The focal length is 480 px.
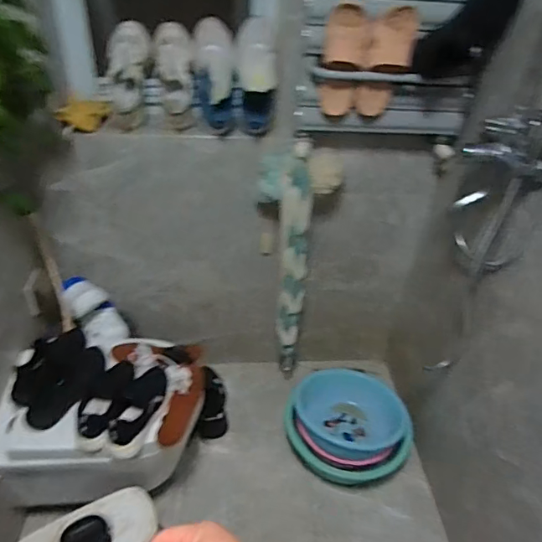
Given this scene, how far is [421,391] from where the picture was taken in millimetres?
1512

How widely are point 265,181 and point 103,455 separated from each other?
2.592ft

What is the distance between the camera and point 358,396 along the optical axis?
1631 millimetres

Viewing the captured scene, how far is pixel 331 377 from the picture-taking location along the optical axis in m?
1.616

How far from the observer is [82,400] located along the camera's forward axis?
113.9 cm

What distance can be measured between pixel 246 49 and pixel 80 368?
0.934 metres

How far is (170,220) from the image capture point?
155.0cm

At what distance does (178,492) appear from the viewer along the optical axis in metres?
1.434

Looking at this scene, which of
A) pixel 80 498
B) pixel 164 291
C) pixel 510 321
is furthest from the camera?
pixel 164 291

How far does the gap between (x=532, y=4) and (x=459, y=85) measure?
0.717 feet

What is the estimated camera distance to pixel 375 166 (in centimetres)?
143.8

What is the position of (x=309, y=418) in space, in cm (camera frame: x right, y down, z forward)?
(12.5, 47.7, 155.3)

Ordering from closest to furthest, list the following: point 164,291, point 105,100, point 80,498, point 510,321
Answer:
point 510,321
point 105,100
point 80,498
point 164,291

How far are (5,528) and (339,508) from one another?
2.987 feet

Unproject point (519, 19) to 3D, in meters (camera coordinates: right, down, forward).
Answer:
(0.550, -0.556, 1.058)

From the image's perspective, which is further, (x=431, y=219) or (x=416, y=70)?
(x=431, y=219)

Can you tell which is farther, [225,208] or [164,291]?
[164,291]

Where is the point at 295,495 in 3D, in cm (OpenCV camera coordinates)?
(7.3, 67.9, 145.0)

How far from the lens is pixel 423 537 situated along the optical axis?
4.541 ft

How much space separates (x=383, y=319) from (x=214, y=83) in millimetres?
999

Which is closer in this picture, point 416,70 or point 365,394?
point 416,70

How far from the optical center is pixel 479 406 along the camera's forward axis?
4.049ft

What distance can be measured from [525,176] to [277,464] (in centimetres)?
110.9
